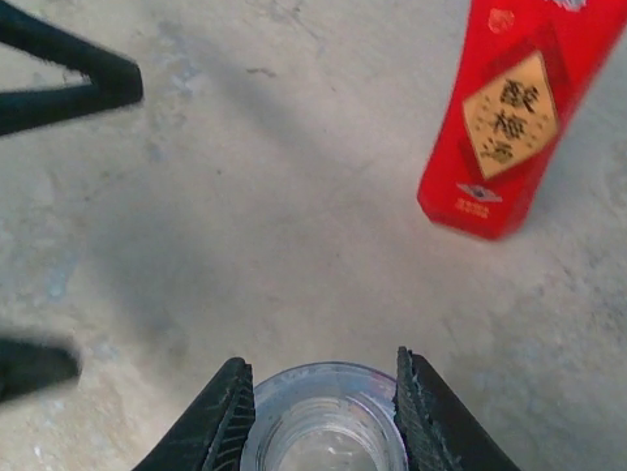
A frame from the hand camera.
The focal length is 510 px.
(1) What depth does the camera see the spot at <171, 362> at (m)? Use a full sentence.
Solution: Judging by eye, the spot at <171, 362> is 0.264 m from the camera.
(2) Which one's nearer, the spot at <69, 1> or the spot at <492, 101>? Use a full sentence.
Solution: Of the spot at <492, 101> and the spot at <69, 1>, the one nearer the lens is the spot at <492, 101>.
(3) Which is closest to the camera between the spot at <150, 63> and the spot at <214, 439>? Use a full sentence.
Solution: Out of the spot at <150, 63> and the spot at <214, 439>, closest to the camera is the spot at <214, 439>.
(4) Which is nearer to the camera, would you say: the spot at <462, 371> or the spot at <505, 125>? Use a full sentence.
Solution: Of the spot at <462, 371> and the spot at <505, 125>, nearest the camera position is the spot at <505, 125>.
